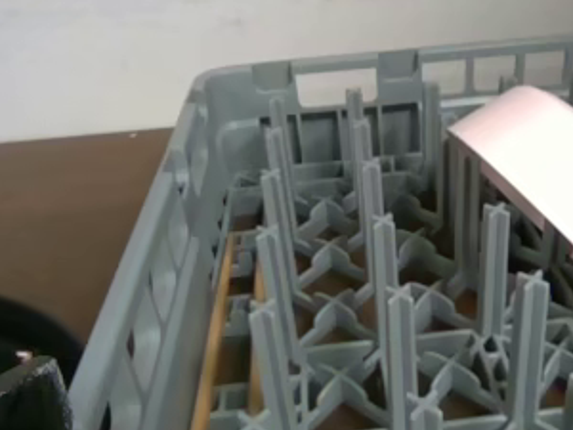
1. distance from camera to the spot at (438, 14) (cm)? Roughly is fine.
approximately 58 cm
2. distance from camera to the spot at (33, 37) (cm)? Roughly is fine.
approximately 61 cm
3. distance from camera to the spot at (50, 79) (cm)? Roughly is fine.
approximately 63 cm
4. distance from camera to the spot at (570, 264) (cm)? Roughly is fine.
approximately 35 cm
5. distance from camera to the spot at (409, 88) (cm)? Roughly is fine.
approximately 48 cm
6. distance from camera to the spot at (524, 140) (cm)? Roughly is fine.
approximately 29 cm
